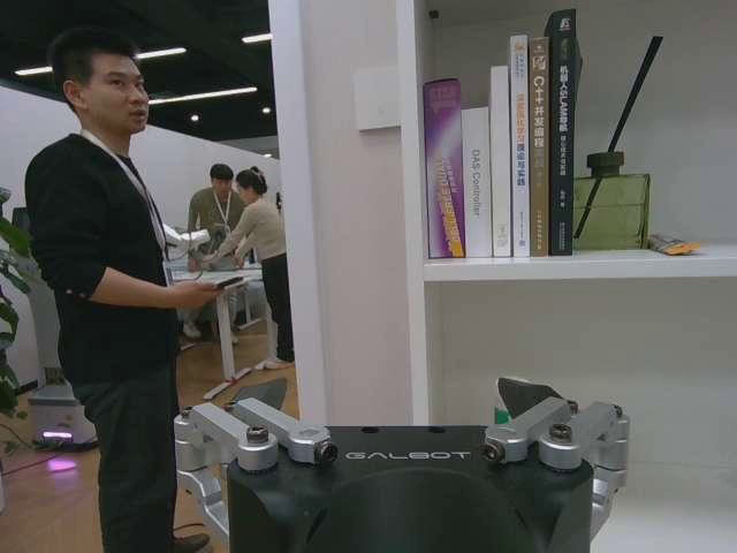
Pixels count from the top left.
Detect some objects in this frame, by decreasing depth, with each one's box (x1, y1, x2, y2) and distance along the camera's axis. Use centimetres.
1. white box: [354, 66, 400, 130]; 71.3 cm
2. green glass bottle: [573, 152, 651, 250]; 54.6 cm
3. purple book: [424, 79, 465, 258]; 51.9 cm
4. white book: [462, 107, 492, 257]; 51.5 cm
5. white book: [489, 66, 511, 257]; 50.0 cm
6. white book: [509, 36, 530, 257]; 49.1 cm
7. brown book: [529, 38, 549, 257]; 48.3 cm
8. black book: [545, 9, 582, 256]; 47.9 cm

